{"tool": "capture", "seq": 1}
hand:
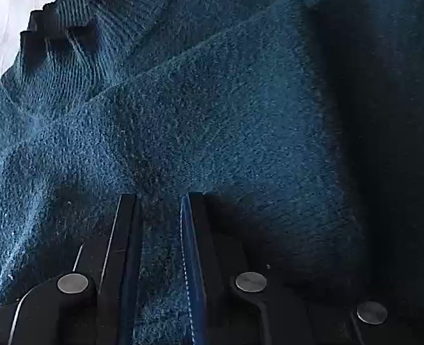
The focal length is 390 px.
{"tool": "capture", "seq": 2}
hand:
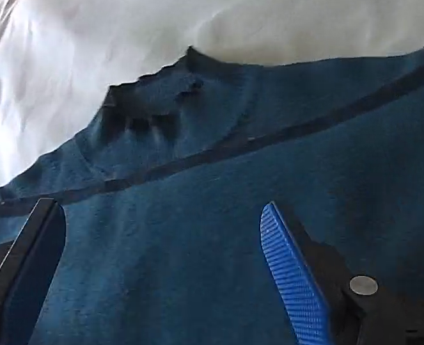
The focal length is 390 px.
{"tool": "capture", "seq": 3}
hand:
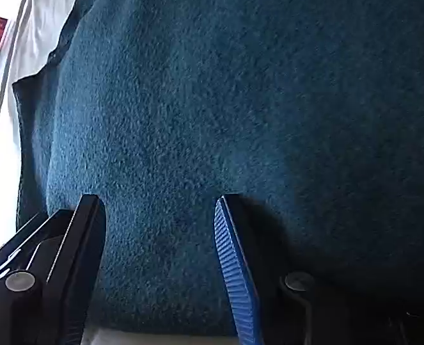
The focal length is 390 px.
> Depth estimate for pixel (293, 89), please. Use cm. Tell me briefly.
Somewhere near 10.6 centimeters.
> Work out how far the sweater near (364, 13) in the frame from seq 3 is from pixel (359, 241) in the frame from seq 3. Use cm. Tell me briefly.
Best guess: 5.5 centimeters.
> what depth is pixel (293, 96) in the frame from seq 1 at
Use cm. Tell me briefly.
Depth: 11.0 centimeters.
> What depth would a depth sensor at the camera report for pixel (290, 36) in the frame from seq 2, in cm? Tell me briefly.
I'd estimate 27.2 centimeters.
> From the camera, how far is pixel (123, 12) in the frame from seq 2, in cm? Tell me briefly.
It's about 44.5 centimeters away.
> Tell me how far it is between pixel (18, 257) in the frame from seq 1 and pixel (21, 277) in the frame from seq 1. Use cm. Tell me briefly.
Estimated: 0.9 centimeters.
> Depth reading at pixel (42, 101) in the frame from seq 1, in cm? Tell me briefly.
The depth is 21.0 centimeters.
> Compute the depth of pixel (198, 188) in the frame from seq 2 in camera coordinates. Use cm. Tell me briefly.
About 24.1 centimeters from the camera.
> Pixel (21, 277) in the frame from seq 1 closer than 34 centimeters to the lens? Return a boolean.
True
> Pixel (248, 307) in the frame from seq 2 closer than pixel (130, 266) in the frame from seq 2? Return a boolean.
True
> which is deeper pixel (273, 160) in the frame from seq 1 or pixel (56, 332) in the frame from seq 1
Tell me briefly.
Looks like pixel (273, 160) in the frame from seq 1.
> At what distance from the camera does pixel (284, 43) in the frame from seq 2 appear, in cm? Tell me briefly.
Roughly 27.3 centimeters.
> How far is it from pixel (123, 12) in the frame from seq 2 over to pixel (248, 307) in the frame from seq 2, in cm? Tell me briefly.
Approximately 38.7 centimeters.
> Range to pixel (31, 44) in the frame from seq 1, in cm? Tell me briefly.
Estimated at 22.6 centimeters.
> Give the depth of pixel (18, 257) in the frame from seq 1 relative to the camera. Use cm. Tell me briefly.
Estimated at 15.7 centimeters.
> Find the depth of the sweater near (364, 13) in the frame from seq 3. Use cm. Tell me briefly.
Roughly 8.9 centimeters.
